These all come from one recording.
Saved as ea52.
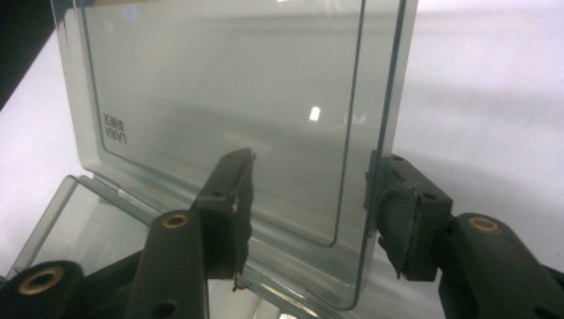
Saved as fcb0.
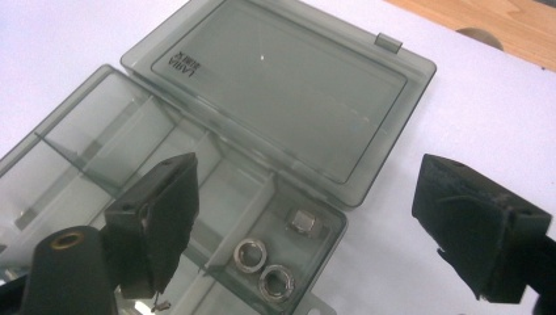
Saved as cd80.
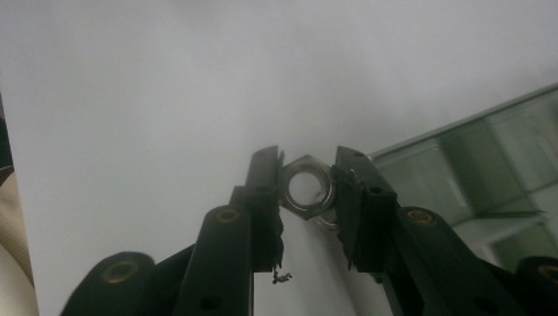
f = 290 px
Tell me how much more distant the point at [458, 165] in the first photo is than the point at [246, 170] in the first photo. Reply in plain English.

Compared with the point at [246, 170] in the first photo, the point at [458, 165] in the first photo is farther from the lens by 4.0 cm.

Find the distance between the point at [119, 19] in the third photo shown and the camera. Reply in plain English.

From the look of it, the point at [119, 19] in the third photo shown is 18.8 cm from the camera.

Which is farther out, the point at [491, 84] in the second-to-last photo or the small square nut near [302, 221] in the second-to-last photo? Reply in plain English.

When the point at [491, 84] in the second-to-last photo and the small square nut near [302, 221] in the second-to-last photo are compared by camera distance, the farther is the point at [491, 84] in the second-to-last photo.

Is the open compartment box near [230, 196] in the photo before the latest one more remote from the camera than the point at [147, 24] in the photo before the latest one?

No.

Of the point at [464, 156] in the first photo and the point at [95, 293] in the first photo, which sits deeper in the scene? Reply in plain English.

For the point at [464, 156] in the first photo versus the point at [95, 293] in the first photo, the deeper object is the point at [464, 156] in the first photo.

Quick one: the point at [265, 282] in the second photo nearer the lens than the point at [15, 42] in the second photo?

Yes.

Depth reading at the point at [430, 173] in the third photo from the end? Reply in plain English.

The estimated depth of the point at [430, 173] in the third photo from the end from the camera is 13.6 cm.

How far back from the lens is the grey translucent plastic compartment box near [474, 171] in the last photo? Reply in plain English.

The grey translucent plastic compartment box near [474, 171] in the last photo sits 16.7 cm from the camera.

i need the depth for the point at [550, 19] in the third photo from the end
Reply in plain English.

The estimated depth of the point at [550, 19] in the third photo from the end from the camera is 13.9 cm.

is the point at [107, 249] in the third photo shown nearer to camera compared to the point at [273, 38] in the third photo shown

Yes.

